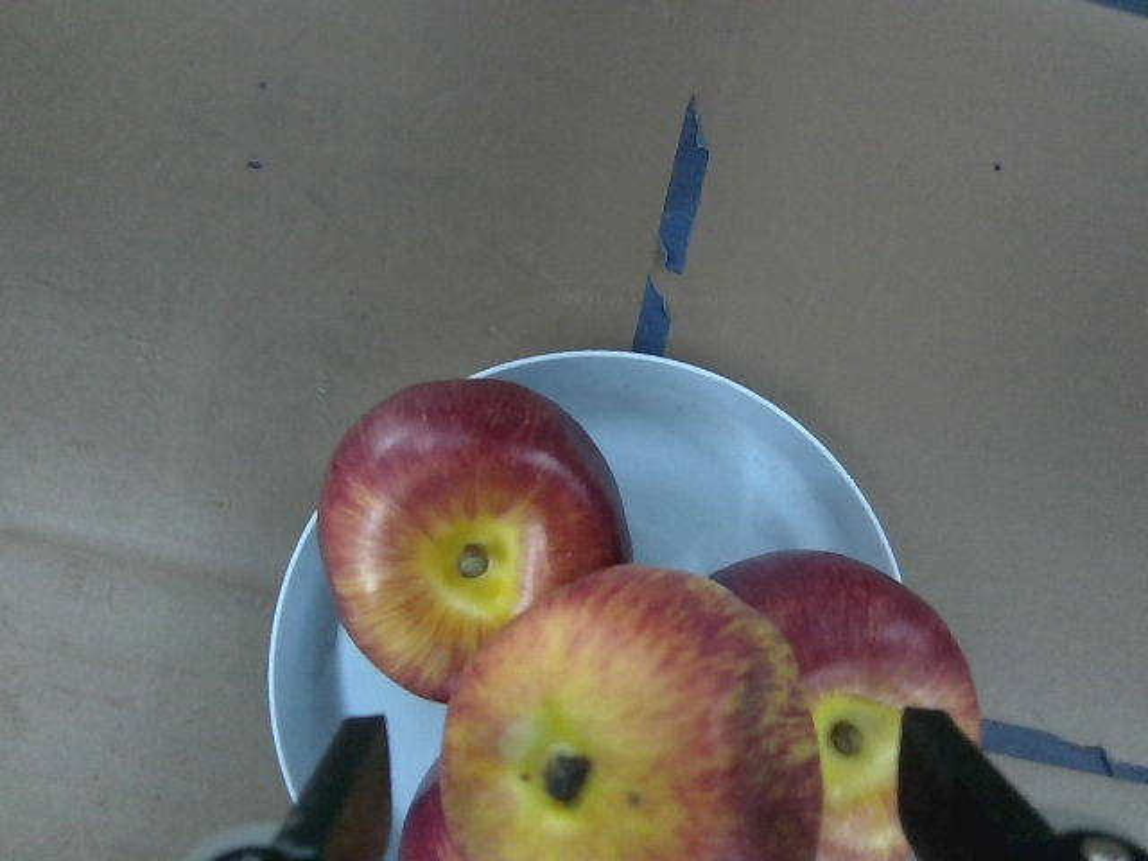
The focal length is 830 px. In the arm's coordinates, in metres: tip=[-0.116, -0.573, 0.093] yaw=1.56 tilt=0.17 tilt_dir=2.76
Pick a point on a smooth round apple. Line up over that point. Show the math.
Smooth round apple: pixel (469, 501)
Going straight down, the gripper lands at: (639, 732)
Error right in the image ≈ -0.033 m
Error up in the image ≈ 0.045 m
Image right, in the arm's axes = (cos(yaw), sin(yaw)) = (cos(1.56), sin(1.56)) = (0.011, 1.000)
Image up, in the arm's axes = (-sin(yaw), cos(yaw)) = (-1.000, 0.011)
Move = error right × image right + error up × image up = -0.033 × (0.011, 1.000) + 0.045 × (-1.000, 0.011) = (-0.045, -0.033) m
Target = tip + move = (-0.116, -0.573) + (-0.045, -0.033) = (-0.161, -0.606) m
Distance to move = √((-0.045)² + (-0.033)²) = 0.056 m
Lined up before moving (within 0.02 m)? 0.056 ≥ 0.02, so no
